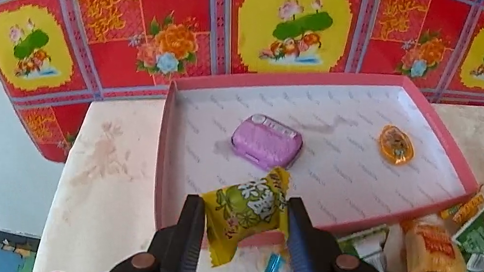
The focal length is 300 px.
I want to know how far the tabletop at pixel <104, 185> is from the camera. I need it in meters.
Roughly 0.237 meters from the viewpoint.
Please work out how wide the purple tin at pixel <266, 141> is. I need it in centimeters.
Looks like 5.9 centimeters.
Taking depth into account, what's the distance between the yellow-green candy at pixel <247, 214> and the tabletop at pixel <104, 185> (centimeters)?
About 17.6 centimeters apart.
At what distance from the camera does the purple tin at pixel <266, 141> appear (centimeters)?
It's about 25.6 centimeters away.
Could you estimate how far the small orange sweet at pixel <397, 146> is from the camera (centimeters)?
Maybe 25.6 centimeters.
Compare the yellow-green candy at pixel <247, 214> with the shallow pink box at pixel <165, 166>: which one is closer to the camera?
The yellow-green candy is in front.
